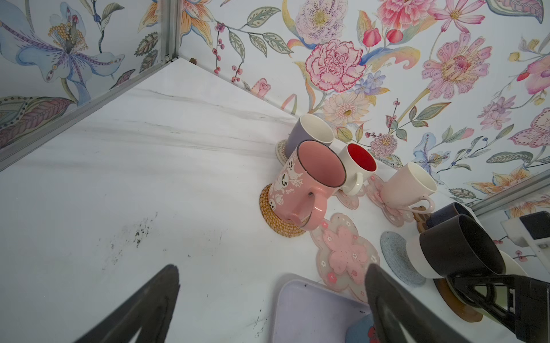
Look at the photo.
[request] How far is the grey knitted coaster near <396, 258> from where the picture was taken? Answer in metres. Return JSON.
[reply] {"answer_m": 0.402}
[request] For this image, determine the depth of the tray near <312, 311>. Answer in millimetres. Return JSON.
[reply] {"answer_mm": 275}
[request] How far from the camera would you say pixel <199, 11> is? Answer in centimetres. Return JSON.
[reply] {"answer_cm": 50.8}
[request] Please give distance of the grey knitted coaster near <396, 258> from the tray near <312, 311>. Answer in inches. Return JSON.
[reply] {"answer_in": 9.4}
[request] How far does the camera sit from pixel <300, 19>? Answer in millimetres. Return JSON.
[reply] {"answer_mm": 487}
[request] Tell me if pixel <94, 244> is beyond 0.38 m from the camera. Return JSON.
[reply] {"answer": false}
